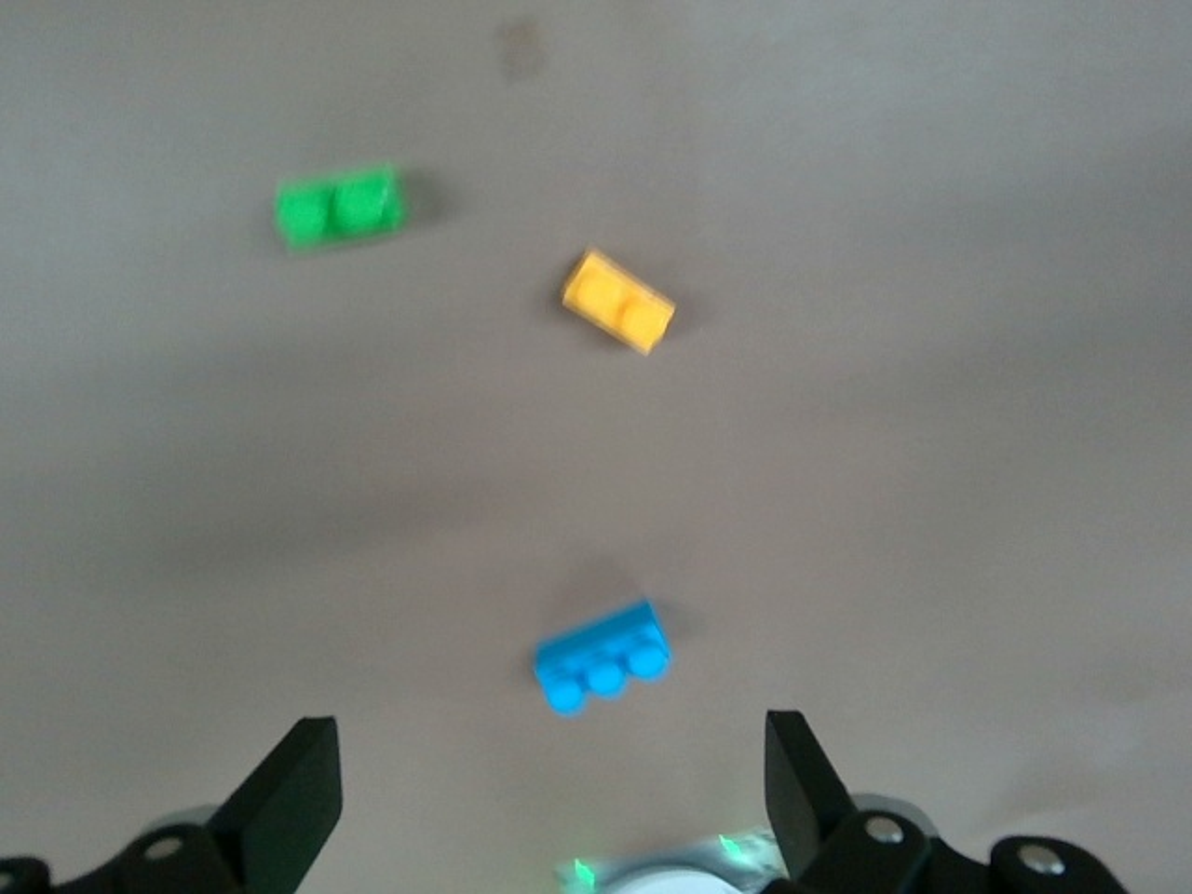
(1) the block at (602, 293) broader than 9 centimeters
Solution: no
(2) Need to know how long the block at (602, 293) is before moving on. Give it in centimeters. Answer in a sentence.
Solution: I'd say 6.5 centimeters.
